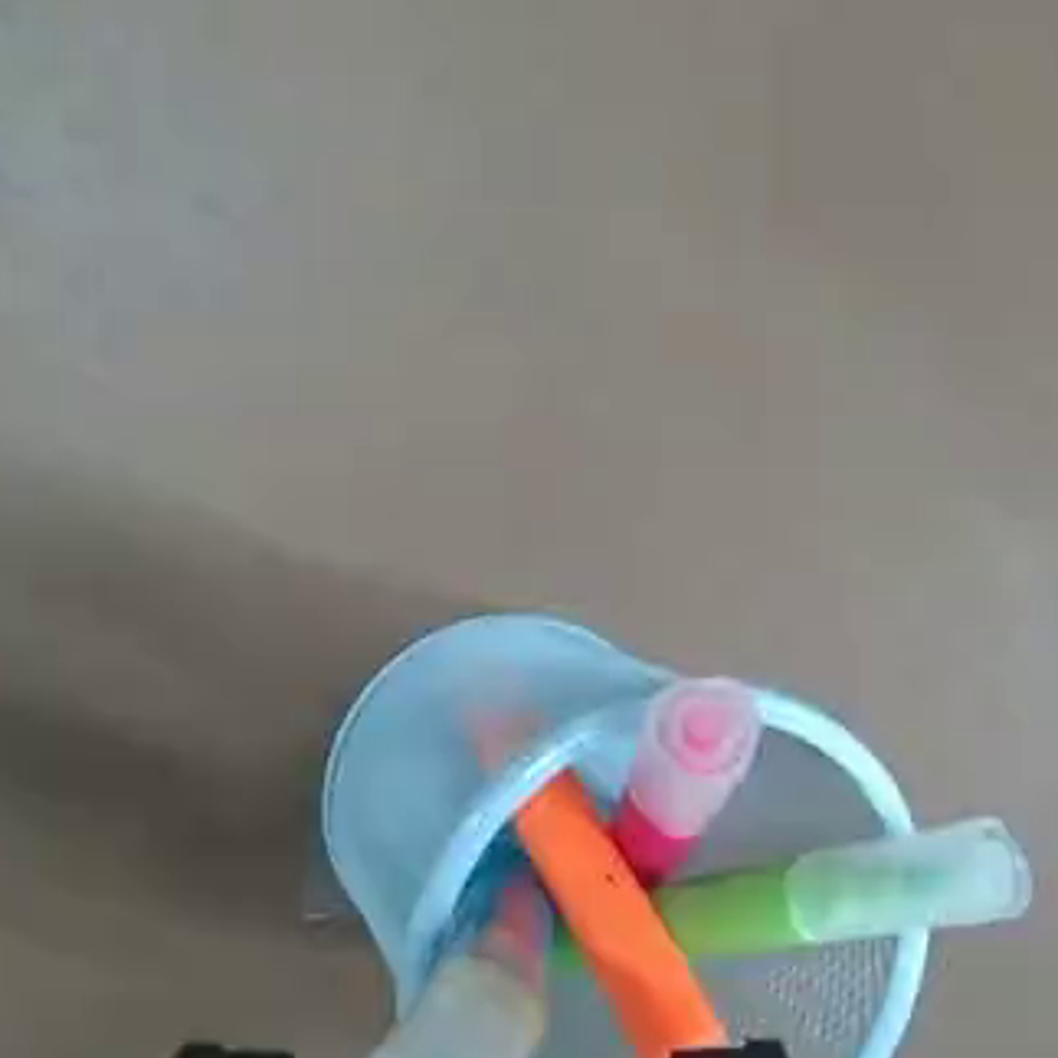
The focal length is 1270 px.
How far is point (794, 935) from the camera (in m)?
0.200
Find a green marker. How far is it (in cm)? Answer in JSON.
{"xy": [836, 892], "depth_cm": 19.2}
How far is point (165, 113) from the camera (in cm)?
22.9
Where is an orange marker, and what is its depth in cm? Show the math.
Pixel: (627, 931)
Edge pixels: (578, 944), (650, 905)
Apparent size = sqrt((650 - 578)^2 + (944 - 905)^2) = 82 px
Real size: about 1.4 cm
Distance from the camera = focal length * real size / apparent size = 1270 * 1.4 / 82 = 21.7 cm
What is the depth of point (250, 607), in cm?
25.4
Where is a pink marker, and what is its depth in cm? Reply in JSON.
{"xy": [692, 761], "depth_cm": 16.7}
